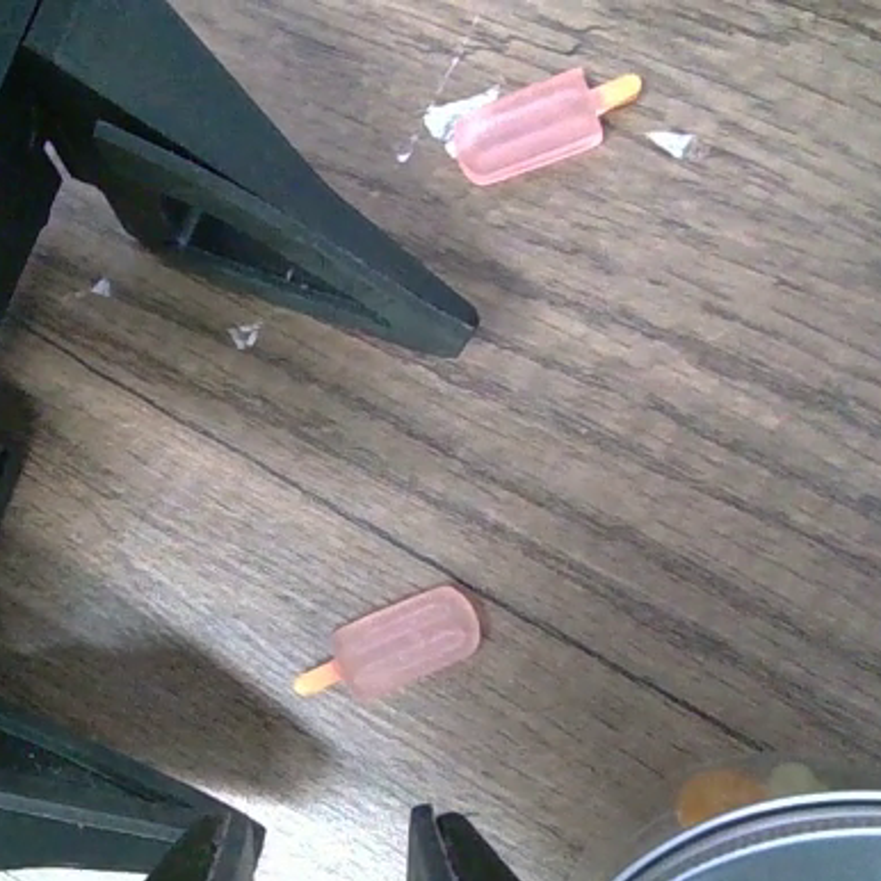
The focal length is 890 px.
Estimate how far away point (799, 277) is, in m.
0.16
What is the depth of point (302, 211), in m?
0.13
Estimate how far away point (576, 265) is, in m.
0.17
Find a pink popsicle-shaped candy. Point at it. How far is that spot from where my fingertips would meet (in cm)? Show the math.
Where the fingertips would meet: at (327, 869), depth: about 9.5 cm
Pink popsicle-shaped candy: at (542, 124), depth: about 17.1 cm
Ahead = object depth - fingertip depth = 17.1 - 9.5 = 7.6 cm
Right of the fingertips: about 4.3 cm
Down from the fingertips: about -11.6 cm
Total distance = sqrt(ahead^2 + right^2 + down^2) = sqrt(7.6^2 + 4.3^2 + (-11.6)^2) = 14.5 cm
